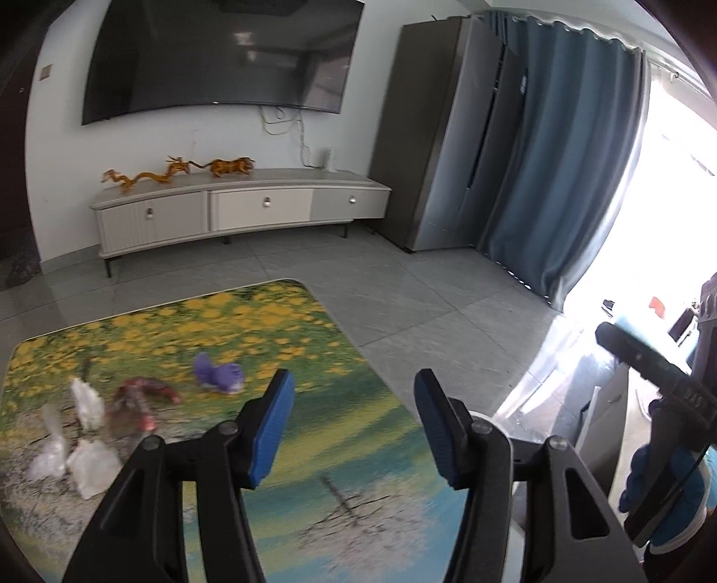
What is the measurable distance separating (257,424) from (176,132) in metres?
1.62

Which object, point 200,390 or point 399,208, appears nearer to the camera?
point 200,390

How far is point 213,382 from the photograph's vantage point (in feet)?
0.83

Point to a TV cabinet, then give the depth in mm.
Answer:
[242, 211], 1293 mm

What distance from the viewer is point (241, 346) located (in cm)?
33.4

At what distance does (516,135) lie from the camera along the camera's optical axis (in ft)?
5.20

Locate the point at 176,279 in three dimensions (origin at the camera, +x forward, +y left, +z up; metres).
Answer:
(1.116, 0.853, 0.111)

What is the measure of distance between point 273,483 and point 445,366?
3.049 ft

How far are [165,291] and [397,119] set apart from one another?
1745 millimetres

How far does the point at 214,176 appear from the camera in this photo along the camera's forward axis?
3.974 feet

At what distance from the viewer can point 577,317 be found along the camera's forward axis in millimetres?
1678

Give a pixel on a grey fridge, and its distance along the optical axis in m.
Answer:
(439, 135), 1.343 m

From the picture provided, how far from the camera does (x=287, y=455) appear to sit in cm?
23.2

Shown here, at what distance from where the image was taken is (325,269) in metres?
1.44

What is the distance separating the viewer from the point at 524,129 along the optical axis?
148.7 cm

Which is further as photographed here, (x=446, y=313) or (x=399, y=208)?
(x=399, y=208)

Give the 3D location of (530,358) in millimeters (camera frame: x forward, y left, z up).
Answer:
(1164, -885, -284)

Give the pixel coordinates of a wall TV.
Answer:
[215,54]

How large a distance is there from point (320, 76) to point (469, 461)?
180.7 centimetres

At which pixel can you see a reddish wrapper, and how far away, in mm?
(138, 398), 198 mm

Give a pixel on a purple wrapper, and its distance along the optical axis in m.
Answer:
(219, 376), 0.253 m

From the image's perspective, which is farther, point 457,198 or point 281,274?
point 457,198
